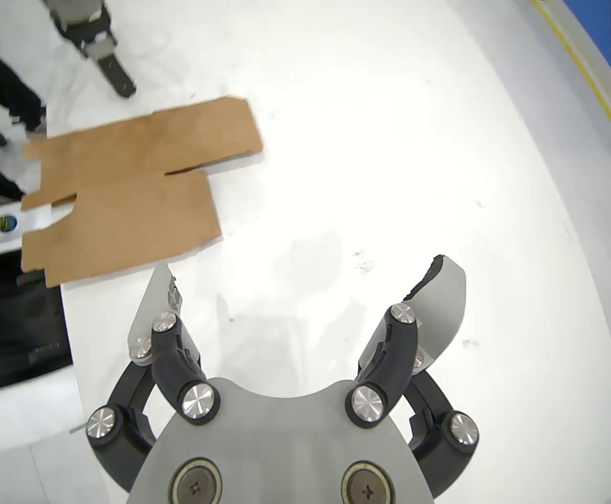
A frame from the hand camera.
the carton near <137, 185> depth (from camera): 8.6 inches
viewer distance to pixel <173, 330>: 3.3 inches
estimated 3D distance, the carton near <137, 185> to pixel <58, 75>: 7.6 inches
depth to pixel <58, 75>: 9.8 inches
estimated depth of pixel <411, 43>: 11.5 inches
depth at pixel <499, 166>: 10.6 inches
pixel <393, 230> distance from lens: 9.5 inches
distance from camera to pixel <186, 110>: 9.5 inches
